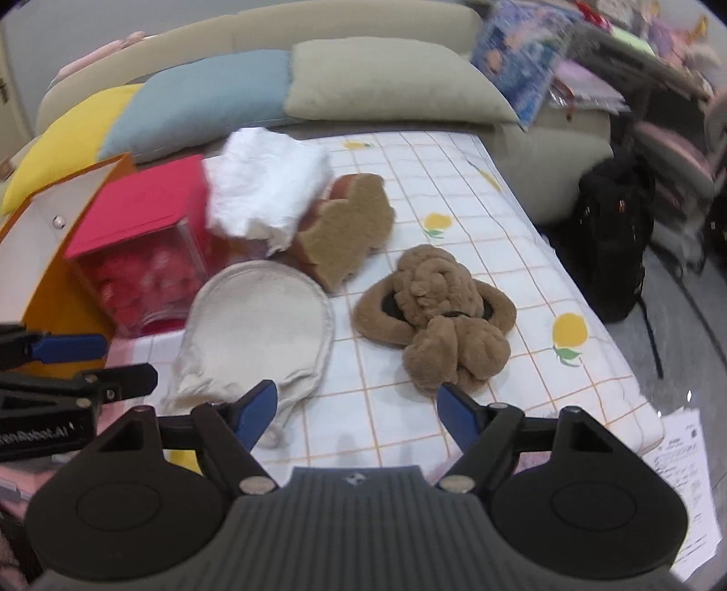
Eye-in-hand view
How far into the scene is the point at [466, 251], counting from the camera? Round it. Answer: 14 in
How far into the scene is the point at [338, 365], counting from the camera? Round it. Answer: 11 in
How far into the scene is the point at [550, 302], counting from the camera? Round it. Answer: 12 in
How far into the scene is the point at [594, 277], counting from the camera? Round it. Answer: 27 in
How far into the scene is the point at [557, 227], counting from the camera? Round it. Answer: 32 in
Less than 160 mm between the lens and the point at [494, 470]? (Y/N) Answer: Y
